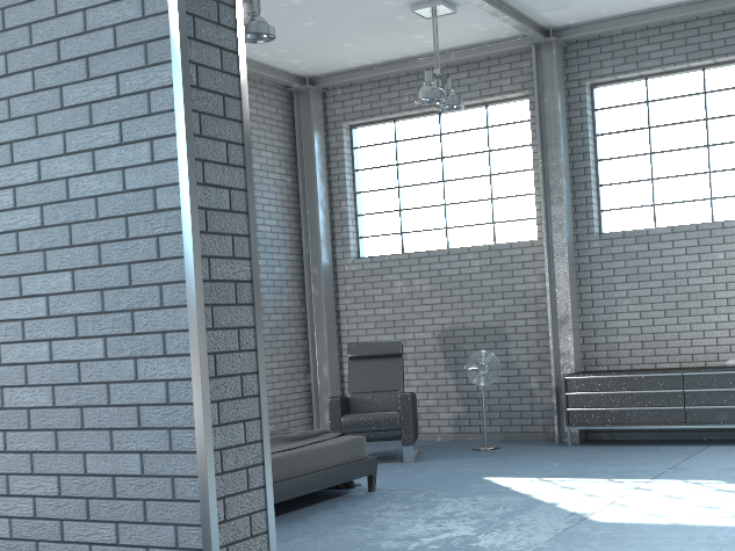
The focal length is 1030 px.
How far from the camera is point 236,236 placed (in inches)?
127

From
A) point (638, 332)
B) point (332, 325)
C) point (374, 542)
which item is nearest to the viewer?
point (374, 542)

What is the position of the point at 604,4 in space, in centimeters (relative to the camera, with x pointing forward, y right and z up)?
(926, 213, 243)

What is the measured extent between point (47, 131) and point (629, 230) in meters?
7.46

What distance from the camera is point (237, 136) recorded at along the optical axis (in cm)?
328

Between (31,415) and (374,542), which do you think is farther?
(374,542)

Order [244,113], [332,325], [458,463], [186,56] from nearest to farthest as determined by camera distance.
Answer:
[186,56], [244,113], [458,463], [332,325]

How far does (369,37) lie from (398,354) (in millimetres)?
3043

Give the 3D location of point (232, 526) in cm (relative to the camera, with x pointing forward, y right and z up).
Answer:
(309, -40, -75)

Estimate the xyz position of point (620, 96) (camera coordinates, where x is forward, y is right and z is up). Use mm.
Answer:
(10044, 2477, 1748)

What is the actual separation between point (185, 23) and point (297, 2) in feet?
19.6

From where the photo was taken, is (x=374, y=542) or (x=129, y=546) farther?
(x=374, y=542)

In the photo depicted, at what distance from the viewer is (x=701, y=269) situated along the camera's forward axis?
940 cm

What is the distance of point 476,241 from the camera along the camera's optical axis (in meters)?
10.8

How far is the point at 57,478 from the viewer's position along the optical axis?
3.33 meters

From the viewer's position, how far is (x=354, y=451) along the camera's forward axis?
24.5ft

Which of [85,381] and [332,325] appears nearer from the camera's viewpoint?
[85,381]

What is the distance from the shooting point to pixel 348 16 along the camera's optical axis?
9323mm

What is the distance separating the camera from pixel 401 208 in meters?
11.3

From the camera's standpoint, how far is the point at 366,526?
20.6 feet

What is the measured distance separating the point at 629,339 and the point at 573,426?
1039mm

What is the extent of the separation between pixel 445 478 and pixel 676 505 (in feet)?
7.37

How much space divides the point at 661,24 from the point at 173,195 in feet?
25.1
